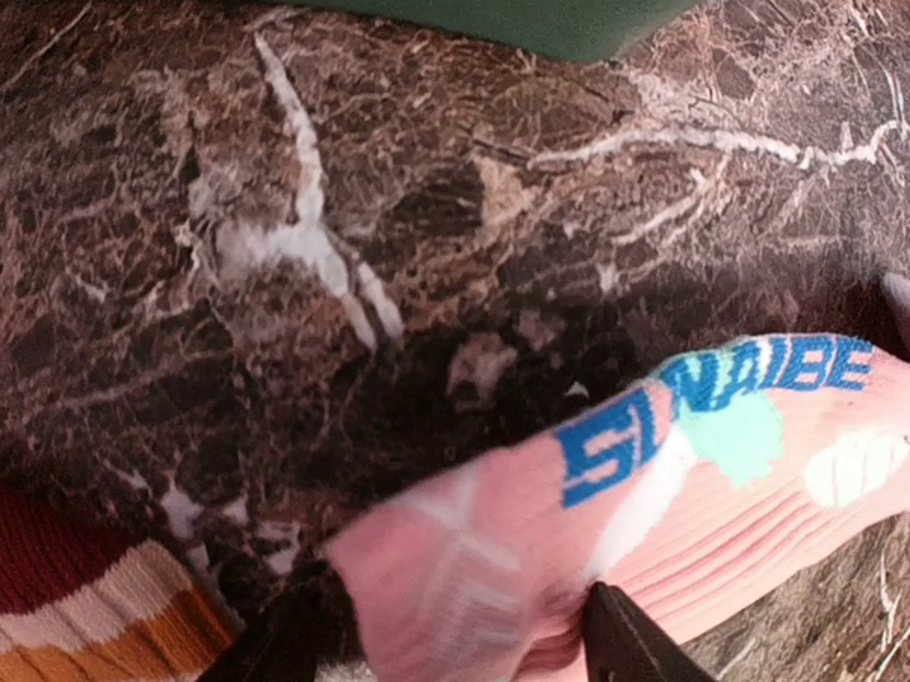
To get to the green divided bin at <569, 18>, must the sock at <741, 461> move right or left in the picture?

left

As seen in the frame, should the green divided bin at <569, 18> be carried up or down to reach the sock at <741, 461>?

down

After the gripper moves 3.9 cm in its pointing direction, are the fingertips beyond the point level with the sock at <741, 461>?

Yep.

